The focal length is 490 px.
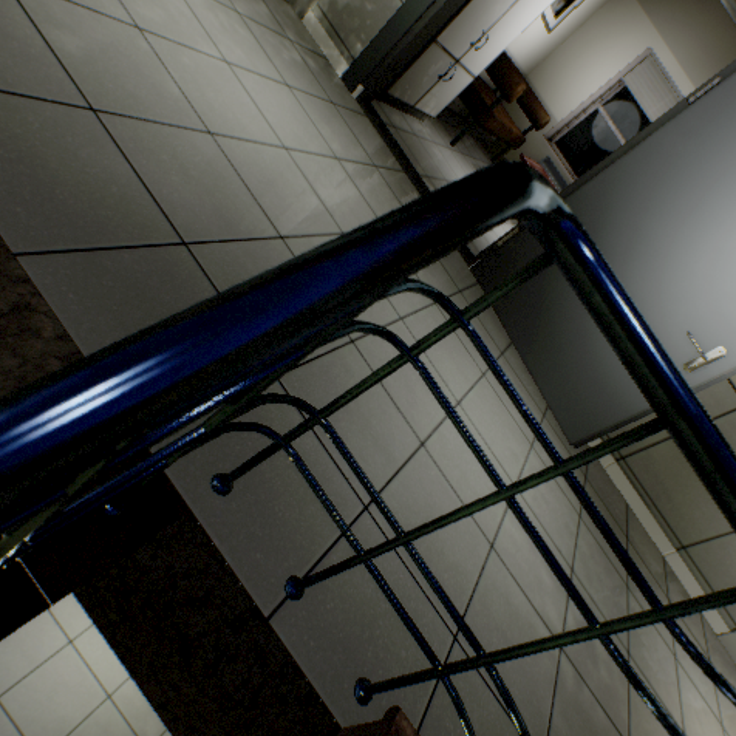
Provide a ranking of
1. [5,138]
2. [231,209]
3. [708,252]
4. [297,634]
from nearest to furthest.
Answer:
[297,634] < [5,138] < [231,209] < [708,252]

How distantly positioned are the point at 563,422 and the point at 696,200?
5.05 ft

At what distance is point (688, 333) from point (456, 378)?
1.42 m

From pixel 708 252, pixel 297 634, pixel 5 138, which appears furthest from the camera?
pixel 708 252

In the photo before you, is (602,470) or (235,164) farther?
(602,470)

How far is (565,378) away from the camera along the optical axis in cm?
322

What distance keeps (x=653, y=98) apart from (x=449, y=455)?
24.1 ft

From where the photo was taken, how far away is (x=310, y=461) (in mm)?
1488

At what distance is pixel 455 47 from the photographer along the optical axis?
4.10m

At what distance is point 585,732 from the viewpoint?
1764mm

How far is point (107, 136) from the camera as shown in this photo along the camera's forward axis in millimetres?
1598

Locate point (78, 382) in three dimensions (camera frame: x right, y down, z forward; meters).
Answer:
(-0.19, 0.01, 0.33)

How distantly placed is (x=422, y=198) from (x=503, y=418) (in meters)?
2.38

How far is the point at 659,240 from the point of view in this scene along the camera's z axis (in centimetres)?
287

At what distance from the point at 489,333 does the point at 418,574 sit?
80.3 inches

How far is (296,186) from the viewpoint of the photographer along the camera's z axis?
7.68 feet

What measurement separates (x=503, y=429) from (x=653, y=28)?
23.6 feet

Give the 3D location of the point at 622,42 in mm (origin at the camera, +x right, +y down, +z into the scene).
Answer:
(3619, -4601, 6863)

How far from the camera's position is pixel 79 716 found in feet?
11.9

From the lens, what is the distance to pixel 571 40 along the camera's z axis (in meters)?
7.14

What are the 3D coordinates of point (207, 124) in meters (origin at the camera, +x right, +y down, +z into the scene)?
(-0.64, -0.98, 2.06)

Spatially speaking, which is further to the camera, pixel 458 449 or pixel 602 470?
pixel 602 470
